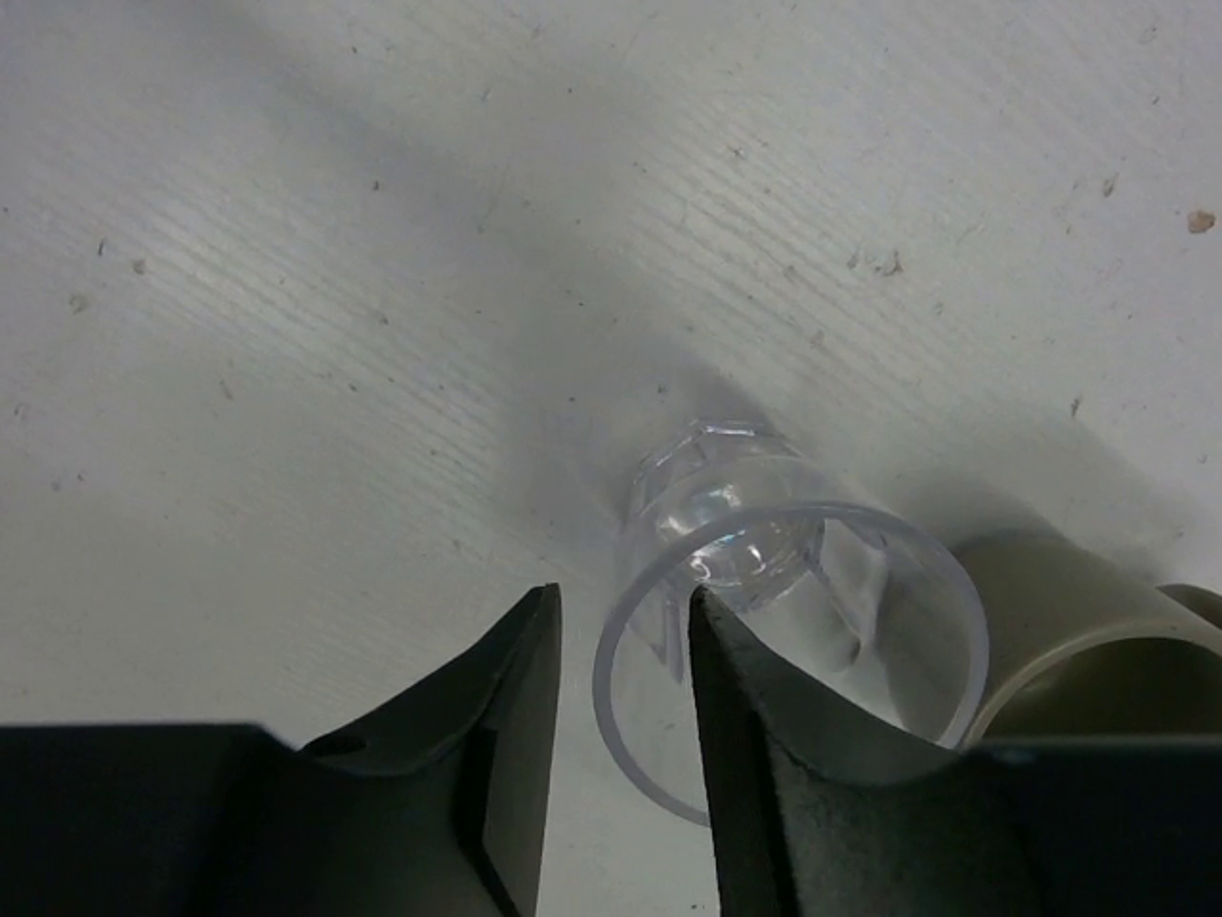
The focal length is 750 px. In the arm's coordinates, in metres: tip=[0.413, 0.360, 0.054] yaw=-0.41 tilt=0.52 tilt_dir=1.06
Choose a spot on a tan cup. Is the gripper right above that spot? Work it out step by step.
Tan cup: pixel (1079, 625)
Spot straight below the gripper: (612, 492)
Gap right in the image ≈ 0.088 m
Gap up in the image ≈ -0.010 m
Image right, in the arm's axes = (cos(yaw), sin(yaw)) = (cos(-0.41), sin(-0.41)) = (0.917, -0.399)
Image up, in the arm's axes = (-sin(yaw), cos(yaw)) = (0.399, 0.917)
Move = gap right · image right + gap up · image up = 0.088 · (0.917, -0.399) + (-0.010) · (0.399, 0.917) = (0.077, -0.044) m
Target = tip + move = (0.413, 0.360) + (0.077, -0.044) = (0.490, 0.316) m
Length of the move = √(0.077² + (-0.044)²) = 0.089 m
Lined up (within 0.02 m)? 0.089 ≥ 0.02, so no
